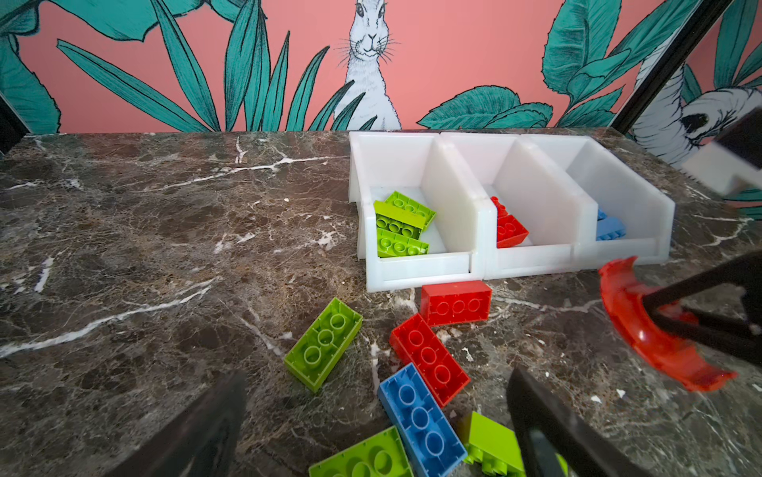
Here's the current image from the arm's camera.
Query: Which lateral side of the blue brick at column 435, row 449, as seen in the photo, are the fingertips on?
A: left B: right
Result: A
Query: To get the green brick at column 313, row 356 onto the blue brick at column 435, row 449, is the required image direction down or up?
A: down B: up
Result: A
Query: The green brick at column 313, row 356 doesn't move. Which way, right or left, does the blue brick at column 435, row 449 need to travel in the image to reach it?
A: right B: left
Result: B
